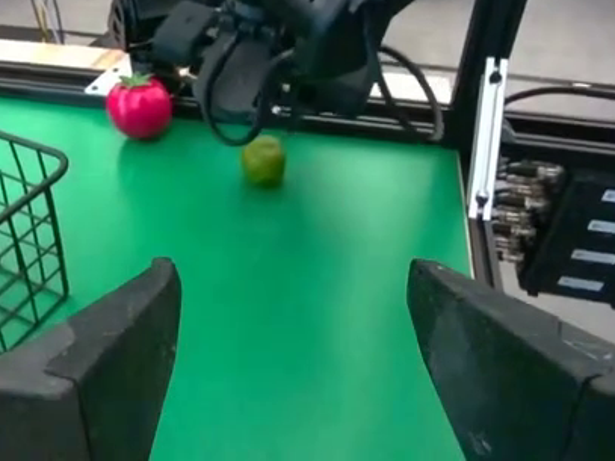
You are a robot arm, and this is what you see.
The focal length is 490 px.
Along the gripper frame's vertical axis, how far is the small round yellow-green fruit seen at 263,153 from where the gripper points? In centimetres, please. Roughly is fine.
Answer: down 7
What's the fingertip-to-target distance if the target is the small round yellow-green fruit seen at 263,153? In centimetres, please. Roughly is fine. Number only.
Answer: 36
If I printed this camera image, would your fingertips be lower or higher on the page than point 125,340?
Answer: higher
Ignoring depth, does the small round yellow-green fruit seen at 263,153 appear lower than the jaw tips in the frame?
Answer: no
